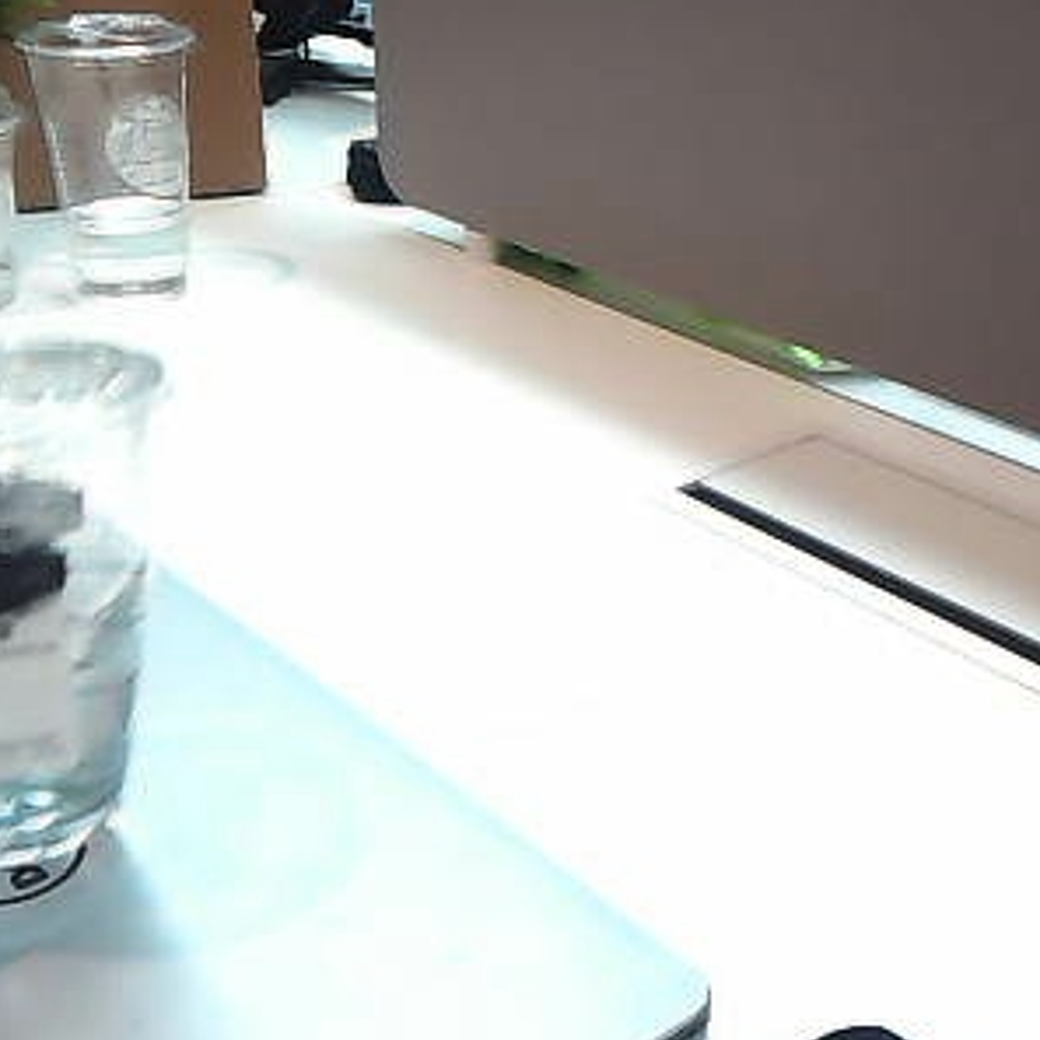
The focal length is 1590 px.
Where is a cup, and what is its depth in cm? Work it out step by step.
Pixel: (103, 68)
Edges: (106, 15), (106, 288)
Apparent size = 288 - 15 = 273 px
Physical size: about 15.2 cm
Distance = focal length * physical size / apparent size = 1590 * 15.2 / 273 = 88.5 cm
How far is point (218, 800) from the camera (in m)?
0.46
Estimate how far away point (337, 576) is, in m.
0.62
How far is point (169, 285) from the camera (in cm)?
93.2
